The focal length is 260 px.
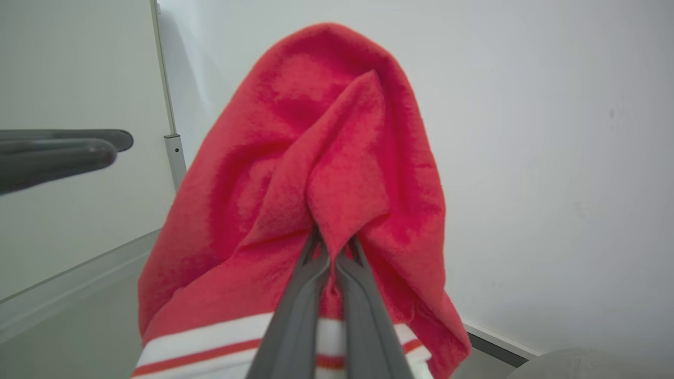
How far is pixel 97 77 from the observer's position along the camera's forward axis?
1.775 ft

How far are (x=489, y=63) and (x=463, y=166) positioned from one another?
0.163 m

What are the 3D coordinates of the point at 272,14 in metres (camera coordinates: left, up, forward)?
(0.139, 0.419, 0.541)

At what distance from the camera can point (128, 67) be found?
588mm

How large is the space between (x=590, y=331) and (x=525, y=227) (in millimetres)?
217

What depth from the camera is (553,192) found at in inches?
15.93

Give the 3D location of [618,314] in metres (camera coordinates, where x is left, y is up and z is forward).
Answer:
(-0.464, -0.174, 0.392)

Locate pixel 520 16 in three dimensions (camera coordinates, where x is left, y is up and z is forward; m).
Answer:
(-0.260, 0.274, 0.347)

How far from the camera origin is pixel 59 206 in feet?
1.683

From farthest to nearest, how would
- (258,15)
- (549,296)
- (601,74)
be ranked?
(258,15) > (549,296) > (601,74)

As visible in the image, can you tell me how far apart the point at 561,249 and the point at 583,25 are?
13.02 inches

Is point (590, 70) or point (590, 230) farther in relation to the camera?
point (590, 230)

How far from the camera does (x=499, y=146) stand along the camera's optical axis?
1.389ft

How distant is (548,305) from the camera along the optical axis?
450 mm

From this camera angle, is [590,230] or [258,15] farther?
[258,15]

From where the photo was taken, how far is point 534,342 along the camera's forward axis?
47.5 centimetres

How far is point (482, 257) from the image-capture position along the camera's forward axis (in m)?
0.484

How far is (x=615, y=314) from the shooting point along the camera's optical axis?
1.298ft

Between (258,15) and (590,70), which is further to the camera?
(258,15)

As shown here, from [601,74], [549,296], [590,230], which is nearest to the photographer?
[601,74]

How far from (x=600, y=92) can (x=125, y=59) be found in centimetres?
92.3

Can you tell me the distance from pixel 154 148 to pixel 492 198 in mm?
808

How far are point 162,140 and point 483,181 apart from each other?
2.573ft
